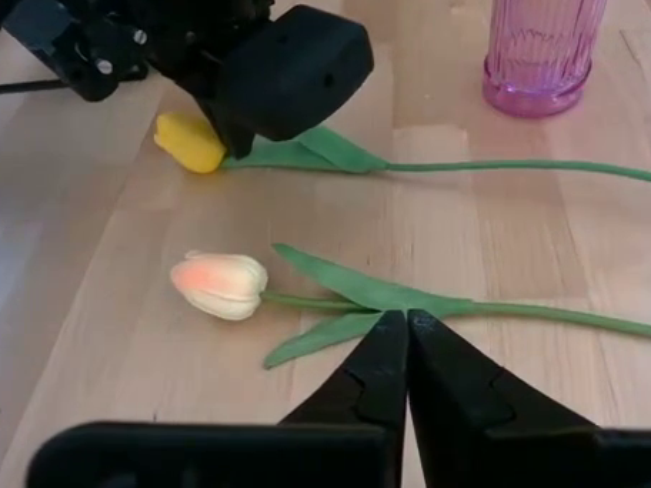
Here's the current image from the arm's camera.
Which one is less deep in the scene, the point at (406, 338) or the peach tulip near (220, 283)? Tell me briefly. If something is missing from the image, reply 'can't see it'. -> Closer: the point at (406, 338)
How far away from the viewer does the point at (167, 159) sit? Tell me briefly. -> Approximately 34.0 cm.
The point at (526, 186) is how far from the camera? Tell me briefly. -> The depth is 26.0 cm.
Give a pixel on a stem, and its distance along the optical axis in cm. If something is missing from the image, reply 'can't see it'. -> (543, 164), 26.5 cm
